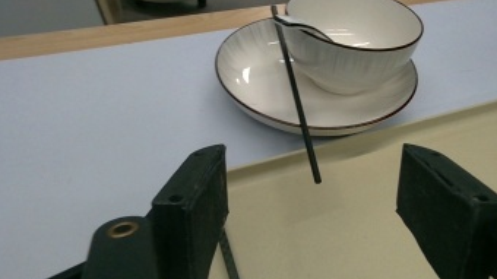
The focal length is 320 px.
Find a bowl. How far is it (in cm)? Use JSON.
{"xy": [372, 27], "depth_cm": 29.8}
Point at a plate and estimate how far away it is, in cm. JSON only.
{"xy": [252, 72], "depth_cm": 30.8}
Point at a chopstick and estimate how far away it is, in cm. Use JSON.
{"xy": [309, 149], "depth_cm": 20.5}
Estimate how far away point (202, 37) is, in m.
0.366
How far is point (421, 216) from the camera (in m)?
0.089
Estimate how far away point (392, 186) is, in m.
0.229
